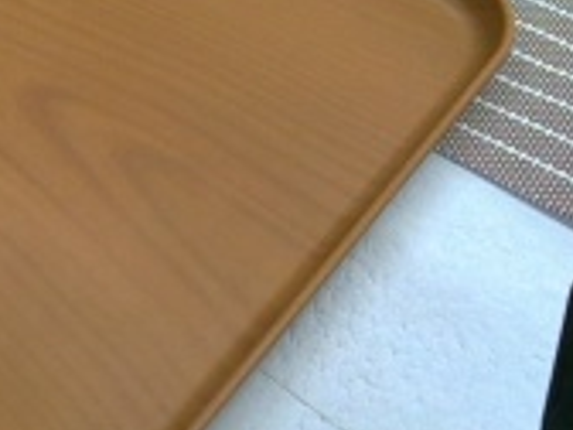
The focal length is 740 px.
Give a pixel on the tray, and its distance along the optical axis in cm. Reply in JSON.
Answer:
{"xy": [73, 162], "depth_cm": 21.7}

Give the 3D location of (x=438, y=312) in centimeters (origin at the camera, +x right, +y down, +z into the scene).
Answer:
(3.8, 2.6, 20.9)

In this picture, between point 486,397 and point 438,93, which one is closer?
point 486,397

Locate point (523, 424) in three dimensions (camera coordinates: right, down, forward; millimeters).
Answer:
(56, 51, 195)

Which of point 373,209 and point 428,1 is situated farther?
point 428,1

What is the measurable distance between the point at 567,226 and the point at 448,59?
63mm

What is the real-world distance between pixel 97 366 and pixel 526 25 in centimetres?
18.0

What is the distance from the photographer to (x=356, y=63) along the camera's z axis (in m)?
0.249

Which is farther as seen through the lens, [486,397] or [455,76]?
[455,76]

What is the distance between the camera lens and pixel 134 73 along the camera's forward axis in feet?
0.782

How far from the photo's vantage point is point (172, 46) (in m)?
0.247

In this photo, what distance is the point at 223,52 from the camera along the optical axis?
24.7cm

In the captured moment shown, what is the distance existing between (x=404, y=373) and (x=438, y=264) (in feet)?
0.113

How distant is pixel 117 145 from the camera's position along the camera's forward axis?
0.222 metres

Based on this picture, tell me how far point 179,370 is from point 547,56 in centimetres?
15.9

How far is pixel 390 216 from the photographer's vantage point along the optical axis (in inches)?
8.78

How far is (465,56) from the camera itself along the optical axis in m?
0.253

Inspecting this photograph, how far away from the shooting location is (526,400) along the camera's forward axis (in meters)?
0.199
